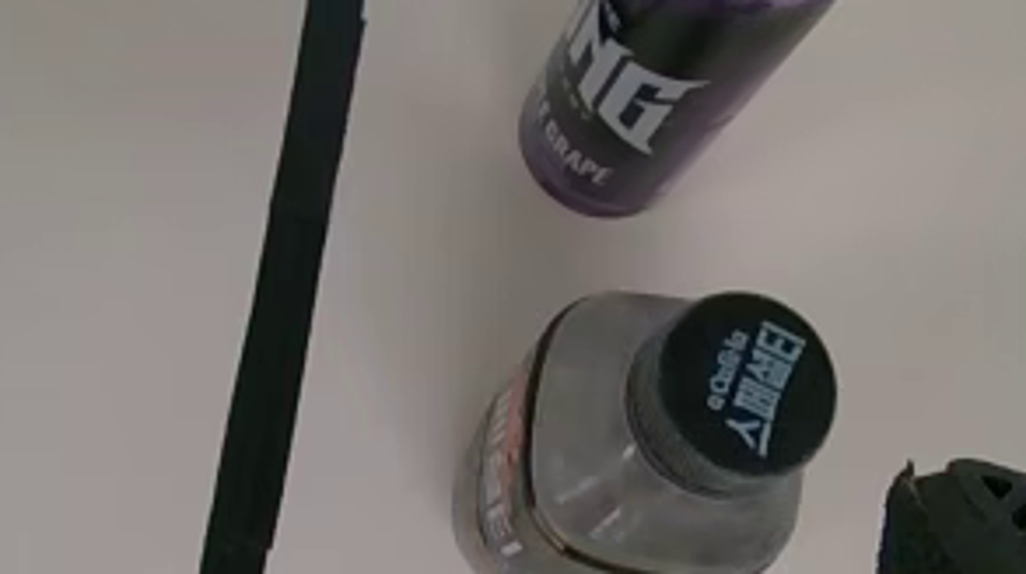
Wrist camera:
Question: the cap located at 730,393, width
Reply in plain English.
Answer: The cap located at 730,393: about 4.2 cm.

